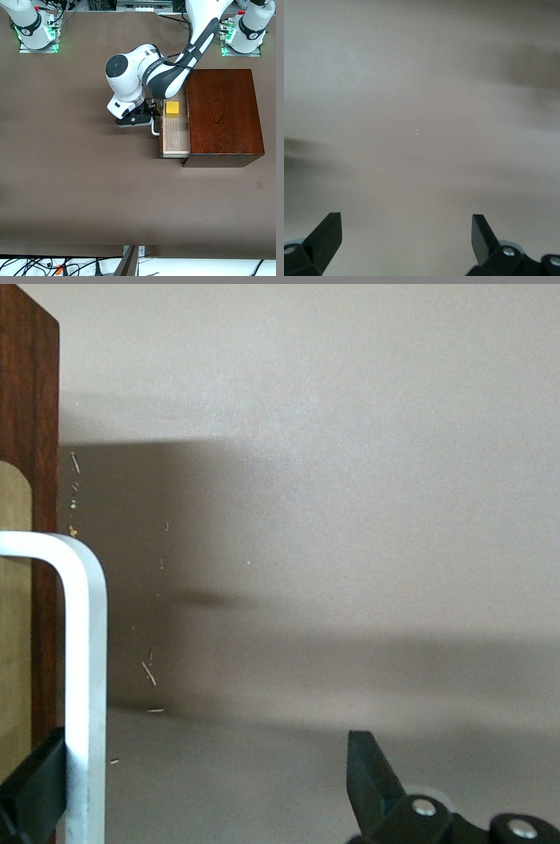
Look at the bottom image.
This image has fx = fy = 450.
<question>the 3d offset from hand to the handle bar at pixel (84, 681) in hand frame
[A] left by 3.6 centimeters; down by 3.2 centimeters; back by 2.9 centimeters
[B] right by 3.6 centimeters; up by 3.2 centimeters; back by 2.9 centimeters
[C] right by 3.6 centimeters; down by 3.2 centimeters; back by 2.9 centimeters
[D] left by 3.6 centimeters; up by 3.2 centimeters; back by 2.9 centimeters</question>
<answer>[D]</answer>
